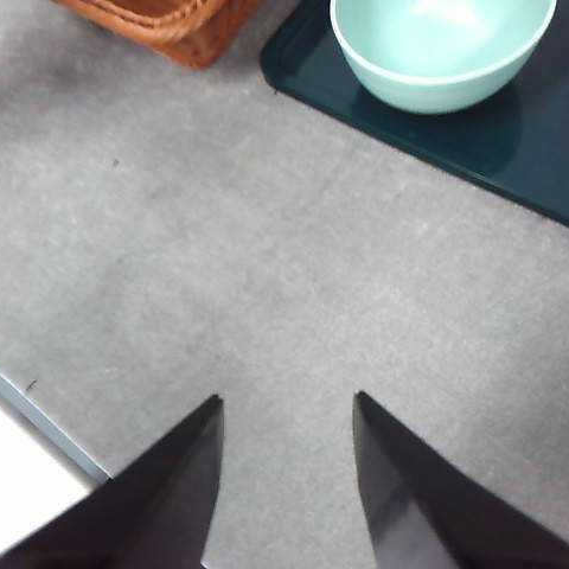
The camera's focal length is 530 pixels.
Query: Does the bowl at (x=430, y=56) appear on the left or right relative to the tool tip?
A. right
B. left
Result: A.
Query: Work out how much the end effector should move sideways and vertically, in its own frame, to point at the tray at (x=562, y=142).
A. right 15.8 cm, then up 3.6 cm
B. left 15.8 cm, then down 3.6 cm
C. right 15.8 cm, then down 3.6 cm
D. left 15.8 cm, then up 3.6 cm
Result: A.
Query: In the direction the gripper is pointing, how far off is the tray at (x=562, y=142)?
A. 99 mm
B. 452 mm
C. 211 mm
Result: C.
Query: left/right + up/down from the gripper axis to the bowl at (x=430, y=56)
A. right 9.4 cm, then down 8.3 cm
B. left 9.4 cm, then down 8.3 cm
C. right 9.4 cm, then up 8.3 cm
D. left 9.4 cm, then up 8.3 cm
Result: C.
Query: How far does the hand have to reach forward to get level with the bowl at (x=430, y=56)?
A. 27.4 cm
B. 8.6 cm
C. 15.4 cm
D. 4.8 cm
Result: A.
